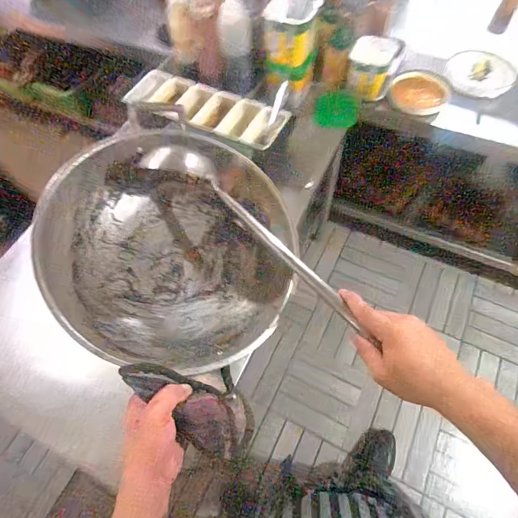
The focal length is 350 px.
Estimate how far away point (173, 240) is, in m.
0.463
